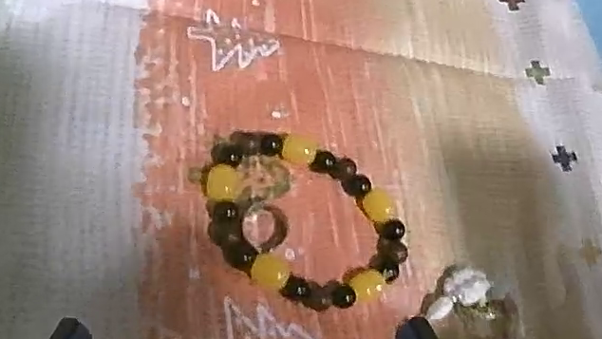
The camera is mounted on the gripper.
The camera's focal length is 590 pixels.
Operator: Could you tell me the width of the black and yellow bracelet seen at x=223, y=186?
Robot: About 89 mm.
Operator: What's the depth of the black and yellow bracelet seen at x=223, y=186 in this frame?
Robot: Depth: 229 mm.
